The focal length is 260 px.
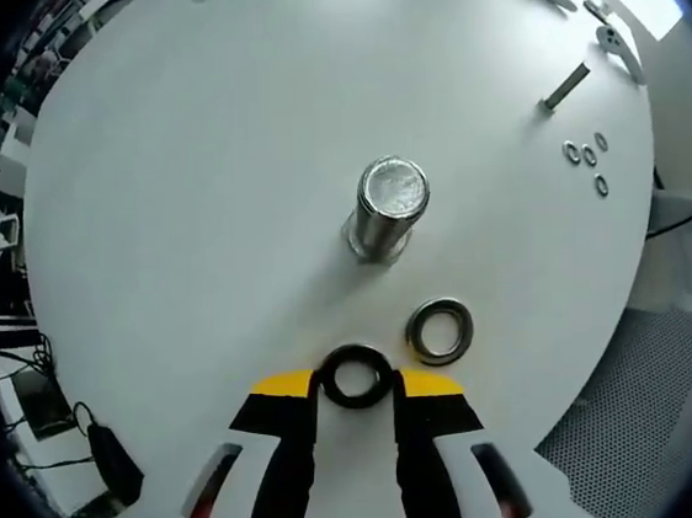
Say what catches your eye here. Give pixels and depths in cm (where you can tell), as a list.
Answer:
- thin bolt [565, 86]
- wide metal threaded stud [392, 208]: 6.4 cm
- dark ring washer [355, 375]
- white round table [186, 202]: 14.2 cm

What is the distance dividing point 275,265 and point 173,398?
0.393ft

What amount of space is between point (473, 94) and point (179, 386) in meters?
0.283

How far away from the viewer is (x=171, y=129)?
15.0 centimetres

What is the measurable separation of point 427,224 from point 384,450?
0.436 ft

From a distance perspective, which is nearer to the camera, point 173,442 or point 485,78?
point 173,442

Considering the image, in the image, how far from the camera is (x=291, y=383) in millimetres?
93

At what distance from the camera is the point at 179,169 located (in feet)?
0.475

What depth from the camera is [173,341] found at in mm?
132

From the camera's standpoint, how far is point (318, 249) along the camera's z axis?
13.5 centimetres

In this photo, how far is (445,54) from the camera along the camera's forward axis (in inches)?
5.83

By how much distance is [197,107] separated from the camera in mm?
151

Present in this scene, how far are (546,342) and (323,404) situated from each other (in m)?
0.141

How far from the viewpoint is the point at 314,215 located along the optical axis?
0.450 feet

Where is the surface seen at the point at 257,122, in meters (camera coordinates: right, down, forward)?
(-0.057, -0.088, 0.145)

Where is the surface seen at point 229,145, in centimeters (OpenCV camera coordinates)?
(-7.5, -7.2, 14.5)
